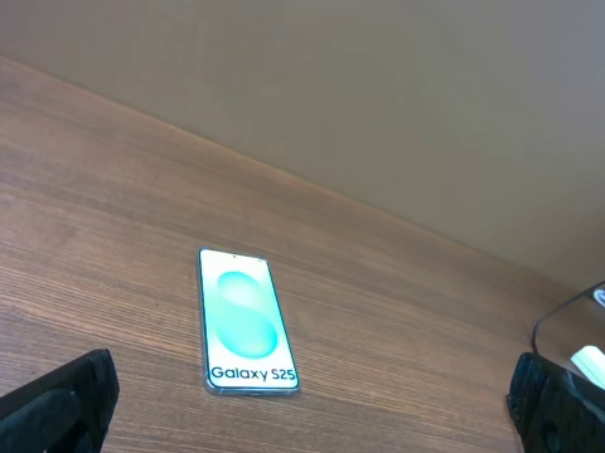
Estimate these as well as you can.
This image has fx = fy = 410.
The surface at (69, 54) — depth?
(A) 21.3cm (B) 53.1cm (C) 33.6cm
(B) 53.1cm
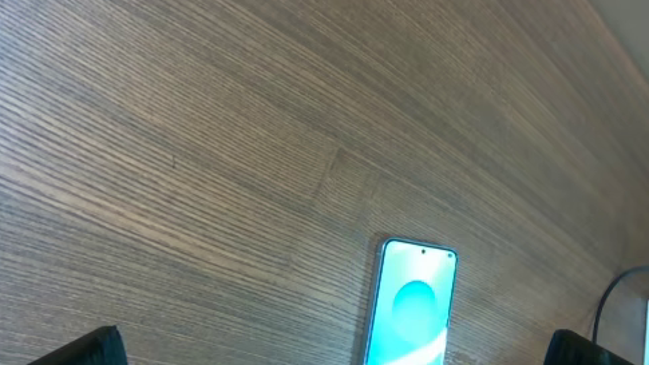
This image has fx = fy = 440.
The surface at (15, 211) — depth?
(A) 163.6cm (B) 80.2cm (C) 19.3cm (D) 39.3cm
(C) 19.3cm
